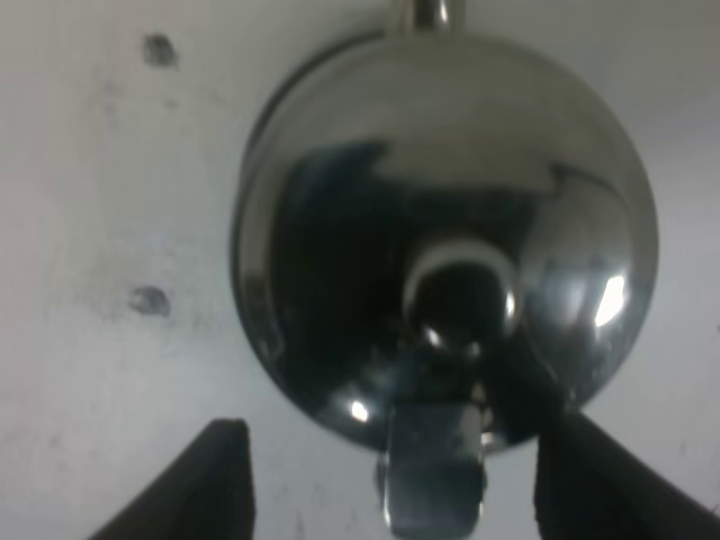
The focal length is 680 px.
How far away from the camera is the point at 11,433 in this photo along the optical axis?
227mm

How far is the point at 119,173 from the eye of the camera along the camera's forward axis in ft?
0.69

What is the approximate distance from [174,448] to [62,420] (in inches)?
1.47

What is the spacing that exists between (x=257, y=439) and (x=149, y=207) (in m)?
0.08

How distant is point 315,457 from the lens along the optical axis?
233mm

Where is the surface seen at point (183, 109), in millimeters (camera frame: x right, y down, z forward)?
(-54, -49, 207)

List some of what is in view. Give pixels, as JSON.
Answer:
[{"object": "loop handle", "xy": [432, 489]}]

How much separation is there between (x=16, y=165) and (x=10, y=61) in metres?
0.03

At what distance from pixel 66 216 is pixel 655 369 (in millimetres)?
196

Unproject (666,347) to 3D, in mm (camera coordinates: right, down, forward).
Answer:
(100, 25, 229)

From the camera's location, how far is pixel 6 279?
0.22 m

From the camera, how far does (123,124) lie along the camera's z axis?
208mm

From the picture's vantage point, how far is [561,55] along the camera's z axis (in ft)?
0.68

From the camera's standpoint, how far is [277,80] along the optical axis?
0.20m

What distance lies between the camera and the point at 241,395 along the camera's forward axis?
0.746 ft
